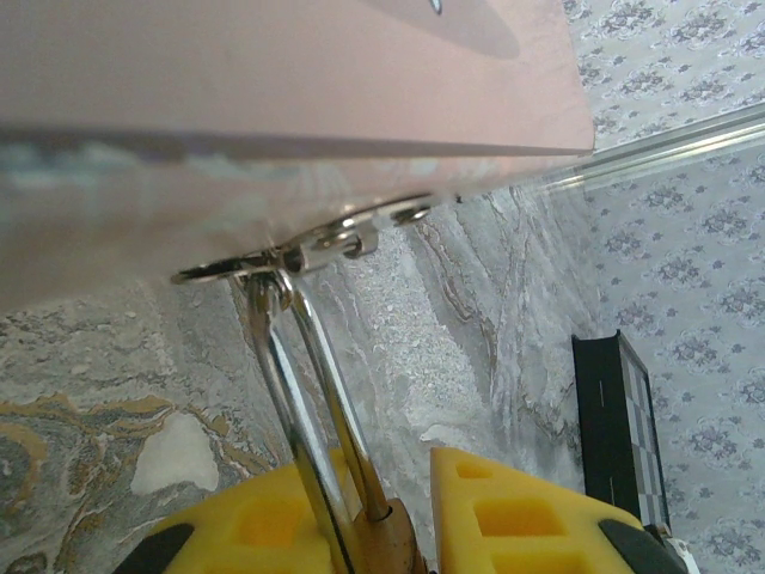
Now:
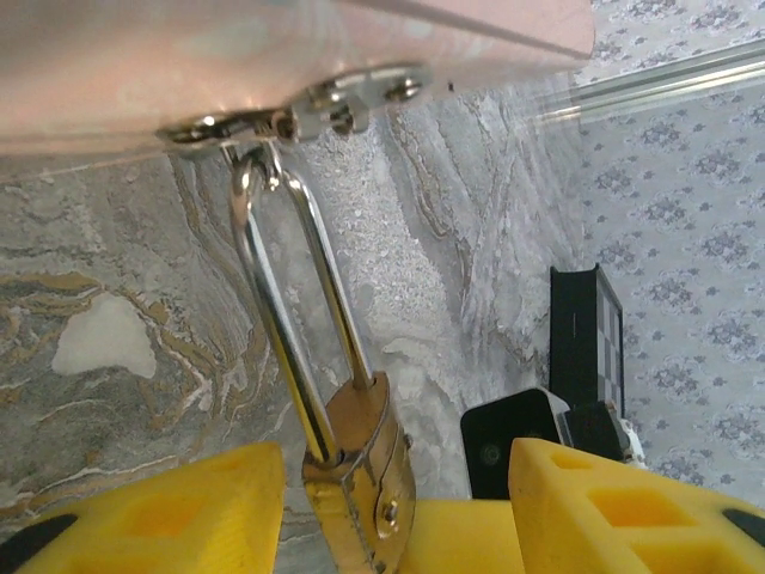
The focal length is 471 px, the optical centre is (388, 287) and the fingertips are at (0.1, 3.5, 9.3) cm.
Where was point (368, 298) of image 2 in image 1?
[404, 388]
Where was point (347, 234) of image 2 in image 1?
[381, 330]
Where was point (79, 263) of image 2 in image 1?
[154, 387]
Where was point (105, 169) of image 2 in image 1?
[176, 297]
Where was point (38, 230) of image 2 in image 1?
[122, 360]
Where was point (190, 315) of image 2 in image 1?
[247, 424]
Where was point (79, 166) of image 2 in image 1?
[155, 298]
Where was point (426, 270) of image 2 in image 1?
[454, 355]
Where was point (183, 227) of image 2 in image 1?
[240, 342]
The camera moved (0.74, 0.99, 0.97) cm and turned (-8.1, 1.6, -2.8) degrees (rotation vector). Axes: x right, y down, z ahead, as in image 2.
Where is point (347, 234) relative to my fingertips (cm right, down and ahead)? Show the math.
Match in image 1: (381, 330)
Lens distortion: small
With the camera's turn undone = (381, 330) rotated by (8.1, -1.6, 2.8) degrees = (367, 263)
Disparity in y = 263 - 234 = 29 px
Pixels from centre = 263 - 287 = -24 px
Depth = (focal length * move down - pixels from centre * move ahead) / disparity = (471 * 0.99 - (-24) * 0.97) / 29 = (466.29 - (-23.28)) / 29 = 489.57 / 29 = 16.9 cm
Right of the camera = (x - centre x) * depth / focal length = (347 - 388) * 16.9 / 471 = -1.5 cm
Down from the camera = (y - centre y) * depth / focal length = (234 - 287) * 16.9 / 471 = -1.9 cm
Offset = (right, down, depth) - fingertips = (-1.5, -1.9, 16.9) - (0.1, 3.5, 9.3) = (-1.6, -5.4, 7.6) cm
Is that point where the fingertips would close? no
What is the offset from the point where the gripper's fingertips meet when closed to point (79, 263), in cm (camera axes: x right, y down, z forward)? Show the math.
Match in image 1: (154, 387)
Lens distortion: small
With the camera's turn undone = (154, 387) rotated by (8.1, -1.6, 2.8) degrees = (139, 308)
Disparity in x = 139 - 79 = 60 px
Pixels from centre = 139 - 388 = -249 px
Depth = (focal length * move right - pixels from centre * move ahead) / disparity = (471 * 0.74 - (-249) * 0.97) / 60 = (348.54 - (-241.53)) / 60 = 590.07 / 60 = 9.8 cm
Right of the camera = (x - centre x) * depth / focal length = (79 - 388) * 9.8 / 471 = -6.4 cm
Down from the camera = (y - centre y) * depth / focal length = (263 - 287) * 9.8 / 471 = -0.5 cm
Offset = (right, down, depth) - fingertips = (-6.4, -0.5, 9.8) - (0.1, 3.5, 9.3) = (-6.5, -4.0, 0.5) cm
Is that point where the fingertips would close? no
